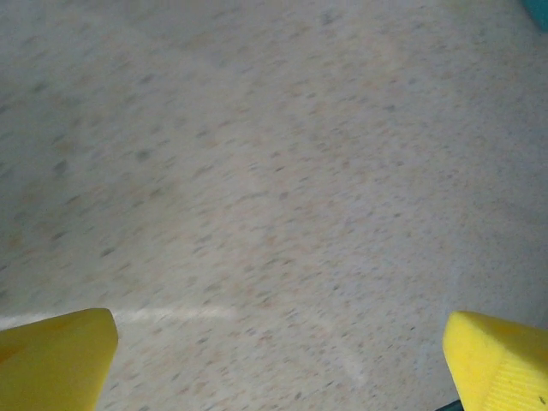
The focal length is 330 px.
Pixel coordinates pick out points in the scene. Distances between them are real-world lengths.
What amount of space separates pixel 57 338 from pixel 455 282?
328mm

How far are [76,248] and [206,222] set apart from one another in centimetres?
5.2

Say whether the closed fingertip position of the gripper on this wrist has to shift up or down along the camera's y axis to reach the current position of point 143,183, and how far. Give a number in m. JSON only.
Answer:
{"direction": "up", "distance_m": 0.043}

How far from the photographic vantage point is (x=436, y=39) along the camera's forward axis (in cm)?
22.4

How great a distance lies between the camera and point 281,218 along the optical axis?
176mm

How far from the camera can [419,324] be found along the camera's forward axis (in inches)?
11.23

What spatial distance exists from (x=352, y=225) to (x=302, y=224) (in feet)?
0.137

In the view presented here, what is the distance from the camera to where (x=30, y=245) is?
11.4 centimetres

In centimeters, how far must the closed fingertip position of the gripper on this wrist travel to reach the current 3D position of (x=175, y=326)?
7.8

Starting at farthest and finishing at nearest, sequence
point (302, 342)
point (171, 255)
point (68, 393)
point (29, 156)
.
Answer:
point (302, 342) → point (171, 255) → point (29, 156) → point (68, 393)

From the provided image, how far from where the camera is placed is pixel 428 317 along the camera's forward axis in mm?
293

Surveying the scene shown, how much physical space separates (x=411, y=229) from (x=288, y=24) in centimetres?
17.0

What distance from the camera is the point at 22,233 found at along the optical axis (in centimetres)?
11.2

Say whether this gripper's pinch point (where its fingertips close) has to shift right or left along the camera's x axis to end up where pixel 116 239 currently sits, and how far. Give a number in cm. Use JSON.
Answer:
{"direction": "left", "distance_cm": 6.3}

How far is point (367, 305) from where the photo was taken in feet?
0.775

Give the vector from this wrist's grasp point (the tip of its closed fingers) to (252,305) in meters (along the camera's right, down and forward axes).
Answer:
(-0.013, 0.018, 0.082)

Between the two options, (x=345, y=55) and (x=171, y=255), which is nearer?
(x=171, y=255)

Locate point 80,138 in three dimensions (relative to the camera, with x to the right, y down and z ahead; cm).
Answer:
(-6.8, -2.4, 11.7)

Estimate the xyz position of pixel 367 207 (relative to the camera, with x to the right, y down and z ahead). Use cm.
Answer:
(6.1, 0.2, 21.5)

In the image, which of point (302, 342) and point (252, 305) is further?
point (302, 342)

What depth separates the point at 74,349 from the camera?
0.076 m

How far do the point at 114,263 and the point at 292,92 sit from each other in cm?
11.2

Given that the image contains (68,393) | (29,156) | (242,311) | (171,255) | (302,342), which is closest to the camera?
(68,393)

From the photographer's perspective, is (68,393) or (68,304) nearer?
(68,393)

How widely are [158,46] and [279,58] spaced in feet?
0.186

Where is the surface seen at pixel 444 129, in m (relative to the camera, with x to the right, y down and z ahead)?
(0.130, -0.057, 0.252)

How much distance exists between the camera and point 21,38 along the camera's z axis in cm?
10.3
